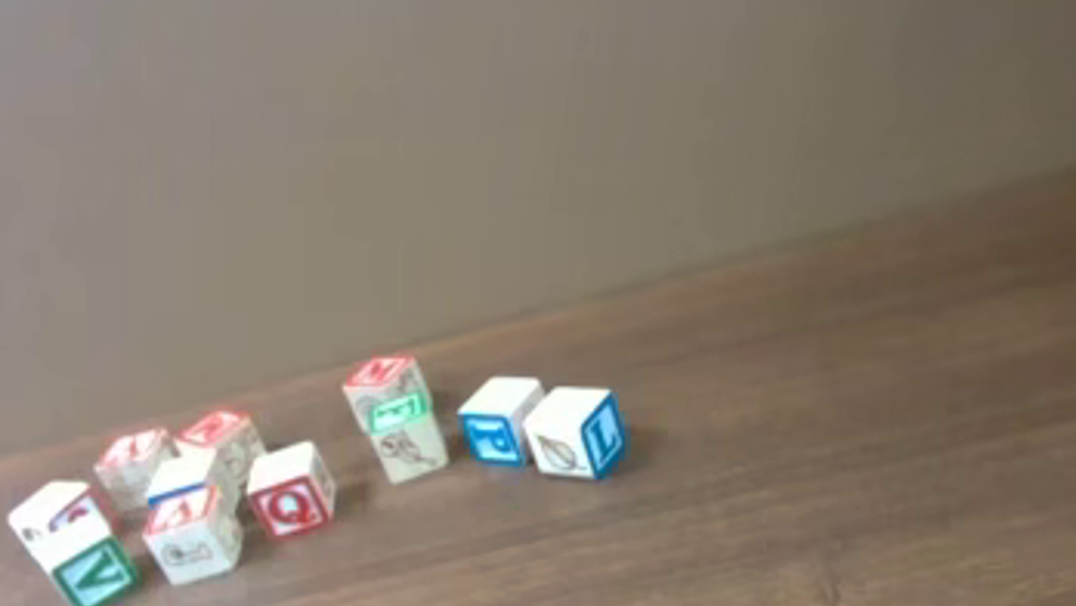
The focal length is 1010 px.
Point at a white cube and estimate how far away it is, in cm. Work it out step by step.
Pixel: (576, 425)
Edge pixels: (527, 432), (623, 432)
Size in pixels = 623 − 527 = 96 px
True size ≈ 4.3 cm
Depth = focal length × true size / size in pixels = 1010 × 4.3 / 96 = 45.2 cm
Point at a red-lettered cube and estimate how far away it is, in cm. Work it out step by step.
Pixel: (292, 493)
Edge pixels: (250, 504), (329, 478)
Size in pixels = √((329 − 250)² + (504 − 478)²) = 83 px
True size ≈ 3.7 cm
Depth = focal length × true size / size in pixels = 1010 × 3.7 / 83 = 45.0 cm
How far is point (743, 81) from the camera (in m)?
0.580
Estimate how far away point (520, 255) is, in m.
0.615
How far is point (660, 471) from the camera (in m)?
0.443
